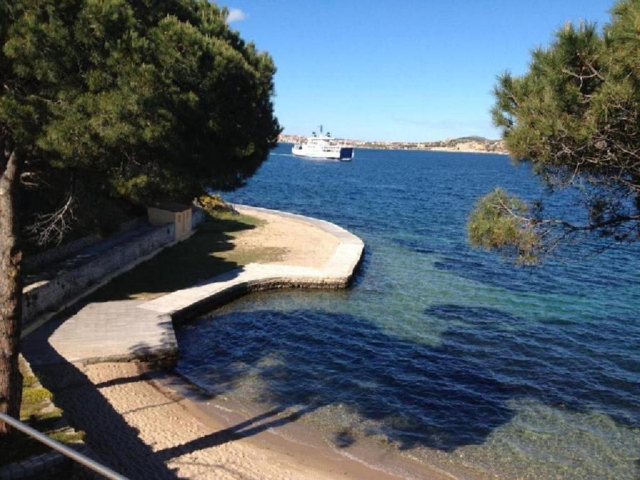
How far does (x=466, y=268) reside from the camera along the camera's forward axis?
3067 centimetres

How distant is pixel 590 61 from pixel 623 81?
2.87ft

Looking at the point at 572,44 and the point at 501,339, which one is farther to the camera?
the point at 501,339

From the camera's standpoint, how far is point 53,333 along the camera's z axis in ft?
51.8

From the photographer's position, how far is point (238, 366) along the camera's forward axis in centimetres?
1606

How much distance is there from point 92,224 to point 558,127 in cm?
1996

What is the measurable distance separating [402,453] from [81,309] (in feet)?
40.3

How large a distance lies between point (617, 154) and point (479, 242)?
254cm

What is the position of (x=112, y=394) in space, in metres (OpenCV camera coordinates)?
(-5.14, 3.83, 12.91)

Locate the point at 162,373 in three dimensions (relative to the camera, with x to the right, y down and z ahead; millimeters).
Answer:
(-4524, 3835, 14922)

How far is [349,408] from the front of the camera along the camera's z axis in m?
13.7

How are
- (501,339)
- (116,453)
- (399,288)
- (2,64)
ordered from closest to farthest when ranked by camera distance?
(2,64) → (116,453) → (501,339) → (399,288)

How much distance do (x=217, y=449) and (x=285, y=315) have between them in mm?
9931

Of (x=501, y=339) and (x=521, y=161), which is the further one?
(x=501, y=339)

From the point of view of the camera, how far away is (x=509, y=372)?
54.0 ft

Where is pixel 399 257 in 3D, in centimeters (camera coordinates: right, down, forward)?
(499, 112, 3253)

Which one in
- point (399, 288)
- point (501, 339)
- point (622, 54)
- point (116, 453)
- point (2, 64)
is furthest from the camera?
point (399, 288)

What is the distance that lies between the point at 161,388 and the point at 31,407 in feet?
14.4

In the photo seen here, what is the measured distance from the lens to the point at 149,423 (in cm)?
1186

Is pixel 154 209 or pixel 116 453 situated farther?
pixel 154 209

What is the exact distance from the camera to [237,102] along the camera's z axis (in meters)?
10.1

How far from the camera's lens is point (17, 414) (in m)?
8.66

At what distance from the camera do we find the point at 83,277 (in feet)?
66.0
